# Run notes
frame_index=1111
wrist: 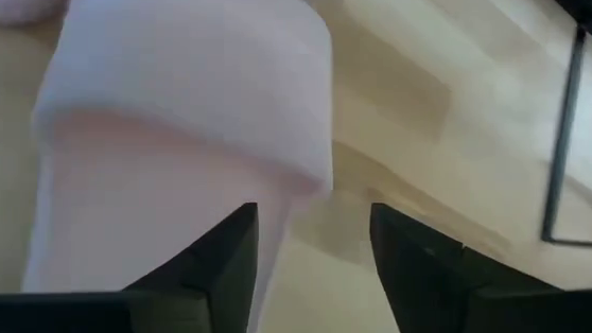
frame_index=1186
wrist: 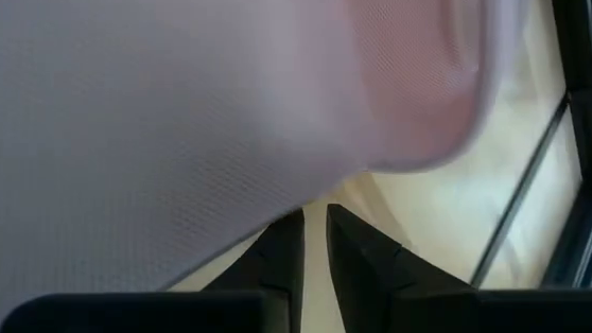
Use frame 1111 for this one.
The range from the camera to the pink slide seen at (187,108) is 145 mm.
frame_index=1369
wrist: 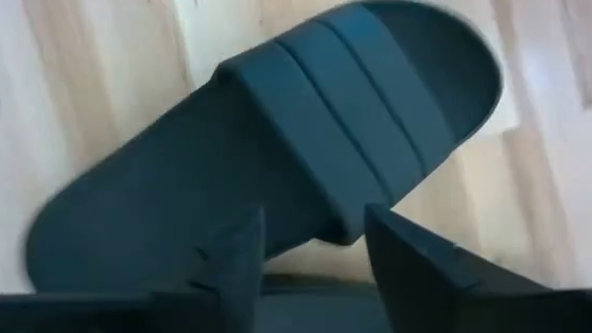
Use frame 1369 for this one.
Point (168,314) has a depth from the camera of 35 mm.
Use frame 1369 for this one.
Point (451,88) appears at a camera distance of 177 mm.
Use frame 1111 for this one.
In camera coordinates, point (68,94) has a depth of 127 mm.
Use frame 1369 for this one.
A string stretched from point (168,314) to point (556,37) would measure 258 mm.
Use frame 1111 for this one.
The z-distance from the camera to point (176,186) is 150 mm.
